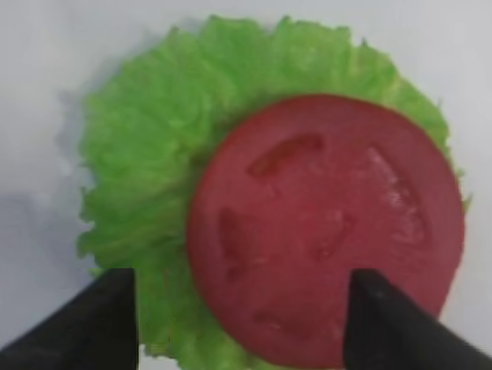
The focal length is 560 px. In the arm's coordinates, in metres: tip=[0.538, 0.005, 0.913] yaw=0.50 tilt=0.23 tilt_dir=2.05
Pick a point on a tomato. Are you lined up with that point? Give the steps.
Tomato: pixel (323, 226)
Going straight down, the gripper lands at: (242, 260)
Offset right in the image ≈ 0.024 m
Offset up in the image ≈ 0.011 m
Image right, in the arm's axes = (cos(yaw), sin(yaw)) = (cos(0.50), sin(0.50)) = (0.878, 0.479)
Image up, in the arm's axes = (-sin(yaw), cos(yaw)) = (-0.479, 0.878)
Move = offset right * image right + offset up * image up = 0.024 * (0.878, 0.479) + 0.011 * (-0.479, 0.878) = (0.016, 0.021) m
Goal = tip + move = (0.538, 0.005) + (0.016, 0.021) = (0.554, 0.026) m
Length of the move = sqrt(0.016^2 + 0.021^2) = 0.026 m
Lined up (within 0.02 m)? 0.026 >= 0.02, so no
